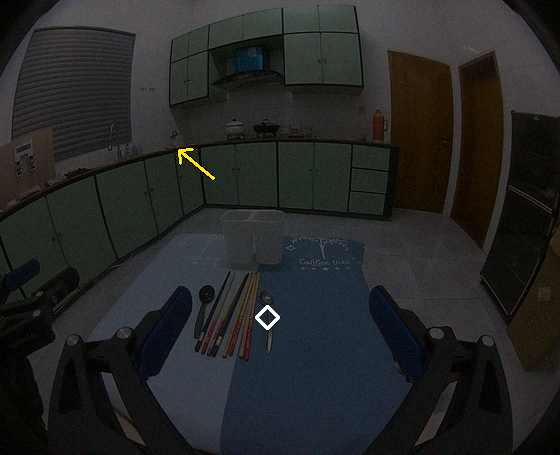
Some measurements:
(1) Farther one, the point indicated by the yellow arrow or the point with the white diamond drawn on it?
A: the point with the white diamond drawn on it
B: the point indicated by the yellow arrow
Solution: B
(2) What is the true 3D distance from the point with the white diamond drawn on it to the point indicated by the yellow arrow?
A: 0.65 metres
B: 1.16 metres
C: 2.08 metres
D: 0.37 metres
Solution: C
